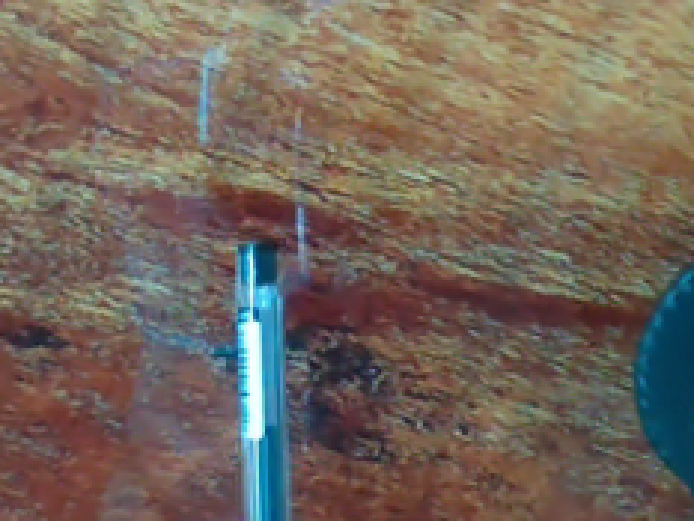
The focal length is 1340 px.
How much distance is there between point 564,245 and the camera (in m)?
0.36

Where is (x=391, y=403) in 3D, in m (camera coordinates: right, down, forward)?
(0.012, 0.039, 0.369)

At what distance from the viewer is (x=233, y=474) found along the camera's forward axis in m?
0.37

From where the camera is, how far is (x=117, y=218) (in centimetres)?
35.5

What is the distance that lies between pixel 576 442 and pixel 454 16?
121 millimetres

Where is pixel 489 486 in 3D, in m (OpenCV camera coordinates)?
(0.040, 0.063, 0.375)

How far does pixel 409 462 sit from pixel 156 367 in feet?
0.25

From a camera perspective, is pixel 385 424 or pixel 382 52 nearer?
pixel 382 52

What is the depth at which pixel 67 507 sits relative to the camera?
1.233 feet

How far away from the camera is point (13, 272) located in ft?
1.18

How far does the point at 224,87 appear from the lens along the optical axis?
346 millimetres

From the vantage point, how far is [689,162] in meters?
0.35

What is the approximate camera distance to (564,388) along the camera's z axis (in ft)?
1.21

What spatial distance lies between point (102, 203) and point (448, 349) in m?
0.10

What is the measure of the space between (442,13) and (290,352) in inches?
3.87

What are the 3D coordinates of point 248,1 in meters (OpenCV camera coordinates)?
(-0.025, -0.065, 0.340)

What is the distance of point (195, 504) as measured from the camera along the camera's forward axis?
376 mm

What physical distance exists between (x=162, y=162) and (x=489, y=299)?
0.310 feet

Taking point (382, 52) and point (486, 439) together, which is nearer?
point (382, 52)

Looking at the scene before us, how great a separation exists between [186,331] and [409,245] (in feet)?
0.21
